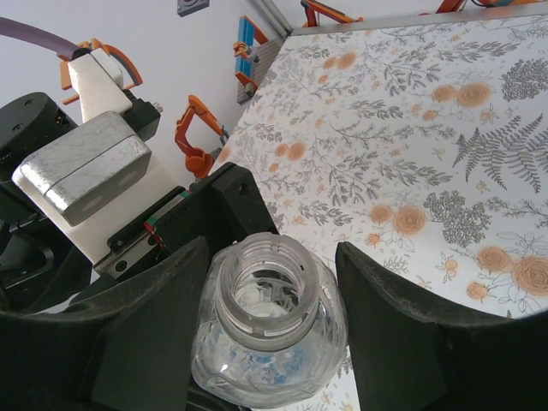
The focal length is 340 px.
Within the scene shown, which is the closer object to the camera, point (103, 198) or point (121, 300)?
point (121, 300)

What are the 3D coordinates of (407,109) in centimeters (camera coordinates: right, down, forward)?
(20.2, -14.6, 51.6)

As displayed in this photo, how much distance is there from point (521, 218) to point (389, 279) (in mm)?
355

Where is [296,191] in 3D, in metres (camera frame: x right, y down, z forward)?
(0.037, -0.022, 0.590)

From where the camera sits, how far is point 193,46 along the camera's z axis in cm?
74.7

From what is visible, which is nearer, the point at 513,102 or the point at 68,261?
the point at 68,261

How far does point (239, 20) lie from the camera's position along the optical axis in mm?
796

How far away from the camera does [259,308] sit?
0.13 m

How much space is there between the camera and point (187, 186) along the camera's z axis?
0.84 meters

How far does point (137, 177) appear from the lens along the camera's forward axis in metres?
0.16

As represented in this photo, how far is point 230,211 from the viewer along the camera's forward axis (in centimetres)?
18.7

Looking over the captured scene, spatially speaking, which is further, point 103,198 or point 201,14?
point 201,14

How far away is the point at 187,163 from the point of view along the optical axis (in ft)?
2.70

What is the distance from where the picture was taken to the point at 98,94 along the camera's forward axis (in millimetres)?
142

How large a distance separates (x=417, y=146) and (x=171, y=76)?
539 mm

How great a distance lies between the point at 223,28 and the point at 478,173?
0.64 metres

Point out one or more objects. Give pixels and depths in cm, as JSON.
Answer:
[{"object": "bottle", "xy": [264, 287], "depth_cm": 13.1}]

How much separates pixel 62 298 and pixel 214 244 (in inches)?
5.04
